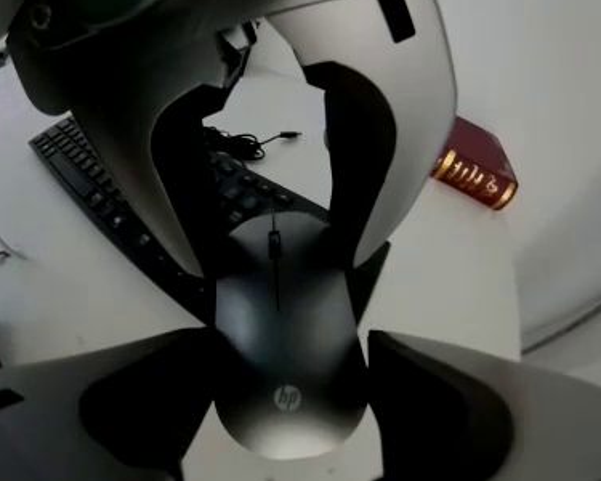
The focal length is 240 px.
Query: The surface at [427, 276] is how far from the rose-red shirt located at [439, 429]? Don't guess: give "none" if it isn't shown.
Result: none
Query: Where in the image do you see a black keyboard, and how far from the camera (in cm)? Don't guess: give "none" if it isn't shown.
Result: [93, 188], 16.6cm
